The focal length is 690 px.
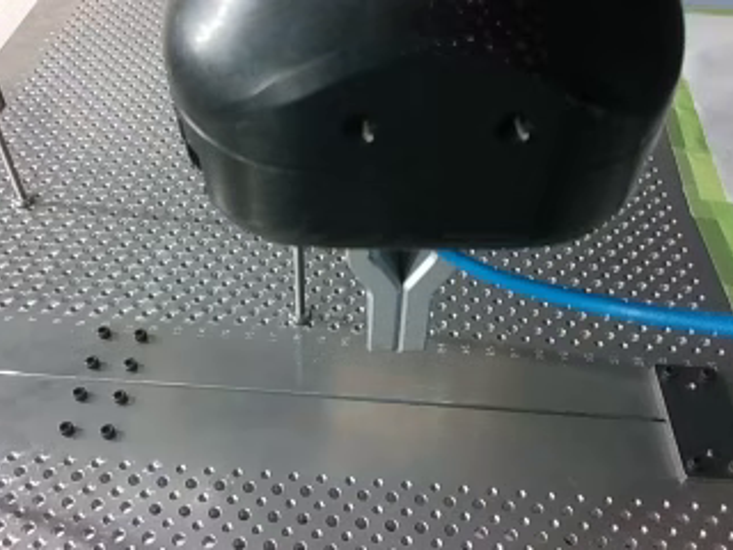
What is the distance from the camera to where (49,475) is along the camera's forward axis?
0.477m

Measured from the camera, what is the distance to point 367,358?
1.844ft

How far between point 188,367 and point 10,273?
0.197 meters

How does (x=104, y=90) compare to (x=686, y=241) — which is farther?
(x=104, y=90)

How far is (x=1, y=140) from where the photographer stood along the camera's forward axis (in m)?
0.615

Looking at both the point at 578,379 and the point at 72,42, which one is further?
the point at 72,42

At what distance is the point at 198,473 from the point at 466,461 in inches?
7.54

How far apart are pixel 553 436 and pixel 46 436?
37.2 centimetres

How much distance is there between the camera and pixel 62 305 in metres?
0.582

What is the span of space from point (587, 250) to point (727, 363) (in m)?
0.154

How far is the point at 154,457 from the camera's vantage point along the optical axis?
0.491 m

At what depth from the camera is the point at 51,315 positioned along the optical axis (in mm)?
575

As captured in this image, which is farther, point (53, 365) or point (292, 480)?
point (53, 365)

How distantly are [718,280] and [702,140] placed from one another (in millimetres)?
226

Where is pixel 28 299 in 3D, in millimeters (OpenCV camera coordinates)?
(-288, 20, 585)

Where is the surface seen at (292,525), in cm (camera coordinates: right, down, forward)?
(-5.0, 16.8, 46.3)

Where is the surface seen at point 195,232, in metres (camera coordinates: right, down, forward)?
(-0.161, -0.040, 0.653)

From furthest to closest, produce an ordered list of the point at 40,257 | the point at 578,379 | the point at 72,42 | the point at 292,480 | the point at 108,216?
the point at 72,42 > the point at 108,216 > the point at 40,257 > the point at 578,379 > the point at 292,480

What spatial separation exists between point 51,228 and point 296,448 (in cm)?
33.1

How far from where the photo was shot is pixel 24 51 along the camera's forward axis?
0.856 m

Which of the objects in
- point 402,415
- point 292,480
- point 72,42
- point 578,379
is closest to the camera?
point 292,480

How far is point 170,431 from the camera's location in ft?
1.659

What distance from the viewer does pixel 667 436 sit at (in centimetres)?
52.8
